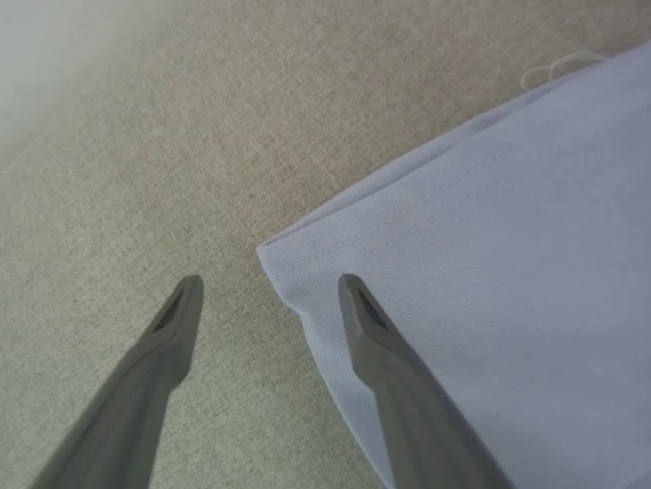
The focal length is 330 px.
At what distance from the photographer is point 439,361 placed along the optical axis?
12.3cm

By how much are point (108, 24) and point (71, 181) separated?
0.177m

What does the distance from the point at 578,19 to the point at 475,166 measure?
6.8 cm

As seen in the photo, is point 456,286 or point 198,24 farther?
point 198,24

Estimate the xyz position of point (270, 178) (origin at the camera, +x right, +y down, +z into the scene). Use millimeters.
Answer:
(-23, -27, 138)

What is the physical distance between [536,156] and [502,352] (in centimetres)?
6.9

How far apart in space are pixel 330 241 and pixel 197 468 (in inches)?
4.20

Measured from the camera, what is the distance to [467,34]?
13.3 cm

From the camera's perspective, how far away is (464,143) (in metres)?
0.128

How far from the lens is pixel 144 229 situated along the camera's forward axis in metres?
0.145

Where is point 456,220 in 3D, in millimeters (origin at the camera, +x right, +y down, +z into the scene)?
(47, -9, 126)

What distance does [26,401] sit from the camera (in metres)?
0.144

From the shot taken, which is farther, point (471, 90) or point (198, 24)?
point (198, 24)

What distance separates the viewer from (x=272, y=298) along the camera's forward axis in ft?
0.437

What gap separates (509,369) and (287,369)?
0.078m

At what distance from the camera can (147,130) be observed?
0.151 meters

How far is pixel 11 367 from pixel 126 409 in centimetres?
15.2

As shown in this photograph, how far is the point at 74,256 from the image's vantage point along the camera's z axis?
0.149 meters

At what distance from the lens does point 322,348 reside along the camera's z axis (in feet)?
0.424

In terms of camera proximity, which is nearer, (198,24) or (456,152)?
(456,152)

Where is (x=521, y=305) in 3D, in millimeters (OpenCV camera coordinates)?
(66, 21, 121)
